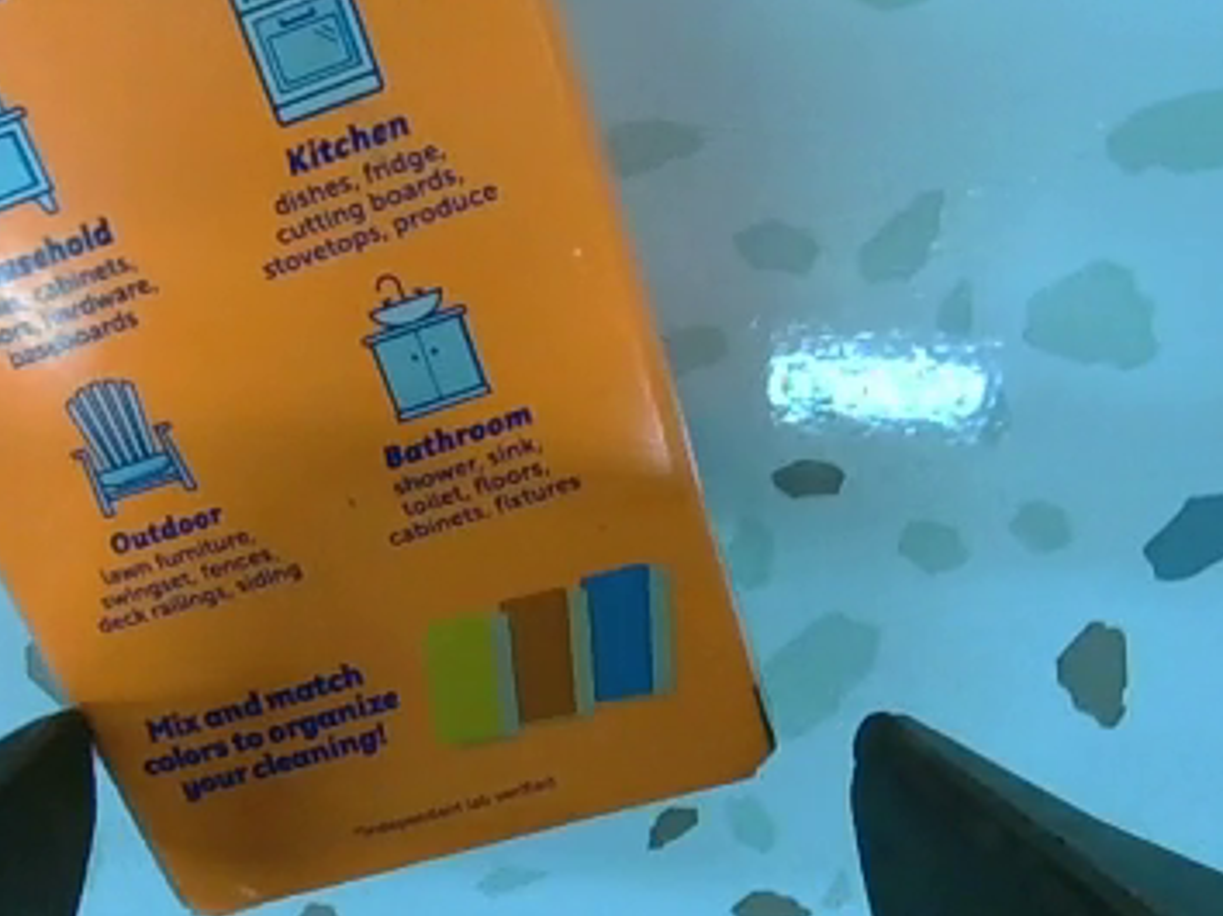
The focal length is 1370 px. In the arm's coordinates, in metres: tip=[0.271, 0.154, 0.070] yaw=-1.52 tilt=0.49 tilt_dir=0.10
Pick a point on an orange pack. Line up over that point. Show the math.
Orange pack: pixel (146, 60)
Going straight down, the gripper lands at: (470, 748)
Gap right in the picture ≈ -0.026 m
Gap up in the picture ≈ 0.070 m
Picture right, in the arm's axes = (cos(yaw), sin(yaw)) = (cos(-1.52), sin(-1.52)) = (0.051, -0.999)
Picture up, in the arm's axes = (-sin(yaw), cos(yaw)) = (0.999, 0.051)
Move = gap right × picture right + gap up × picture up = -0.026 × (0.051, -0.999) + 0.070 × (0.999, 0.051) = (0.069, 0.030) m
New position = tip + move = (0.271, 0.154) + (0.069, 0.030) = (0.340, 0.184) m
Distance to move = √(0.069² + 0.030²) = 0.075 m
Lined up already (within 0.02 m)? 0.075 ≥ 0.02, so no
